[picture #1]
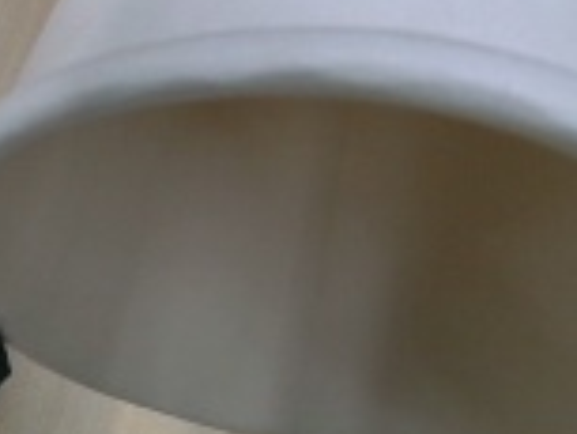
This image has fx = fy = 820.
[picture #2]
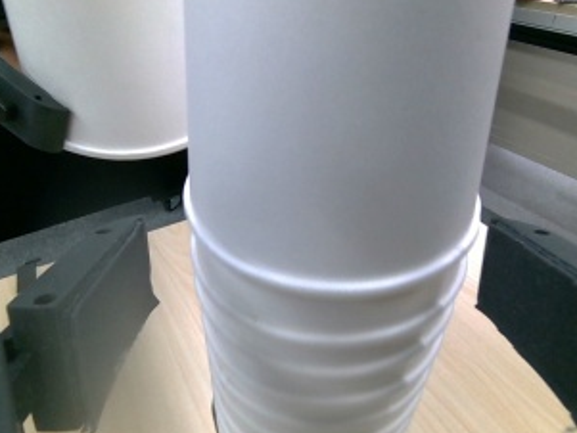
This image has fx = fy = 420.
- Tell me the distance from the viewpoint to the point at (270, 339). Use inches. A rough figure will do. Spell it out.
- four inches
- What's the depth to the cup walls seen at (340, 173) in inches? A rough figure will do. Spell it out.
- three inches
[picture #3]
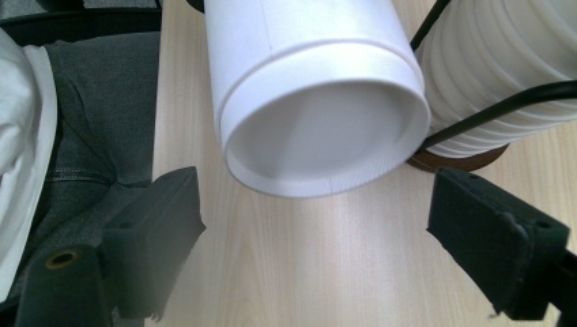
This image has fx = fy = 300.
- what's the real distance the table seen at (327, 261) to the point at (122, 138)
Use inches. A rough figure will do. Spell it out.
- ten inches
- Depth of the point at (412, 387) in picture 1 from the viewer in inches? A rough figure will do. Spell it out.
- four inches
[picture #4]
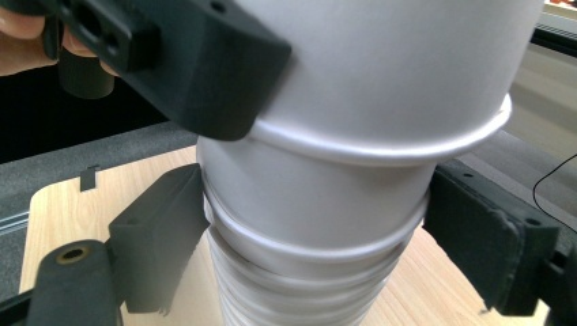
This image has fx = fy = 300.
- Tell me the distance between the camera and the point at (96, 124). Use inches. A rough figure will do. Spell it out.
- fifty-six inches
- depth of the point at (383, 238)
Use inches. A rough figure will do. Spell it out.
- three inches
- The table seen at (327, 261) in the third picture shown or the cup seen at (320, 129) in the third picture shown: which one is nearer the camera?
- the cup
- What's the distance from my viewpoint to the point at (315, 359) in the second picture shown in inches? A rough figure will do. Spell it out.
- four inches
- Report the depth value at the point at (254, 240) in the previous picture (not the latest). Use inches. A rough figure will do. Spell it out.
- nine inches
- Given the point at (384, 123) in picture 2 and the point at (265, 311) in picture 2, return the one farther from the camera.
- the point at (265, 311) in picture 2
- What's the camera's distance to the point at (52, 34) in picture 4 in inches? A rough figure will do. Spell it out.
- five inches
